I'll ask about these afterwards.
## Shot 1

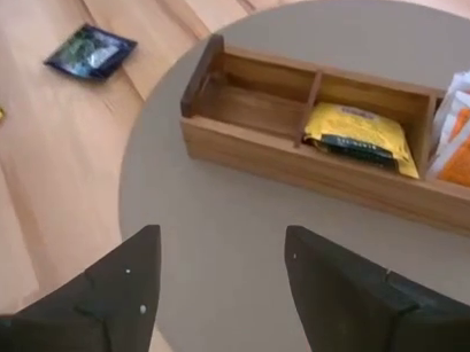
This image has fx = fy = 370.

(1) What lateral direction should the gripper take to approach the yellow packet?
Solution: right
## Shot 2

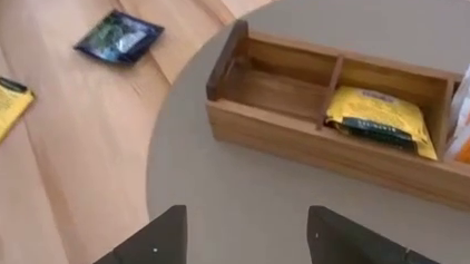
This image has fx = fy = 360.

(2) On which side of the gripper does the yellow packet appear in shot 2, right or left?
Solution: right
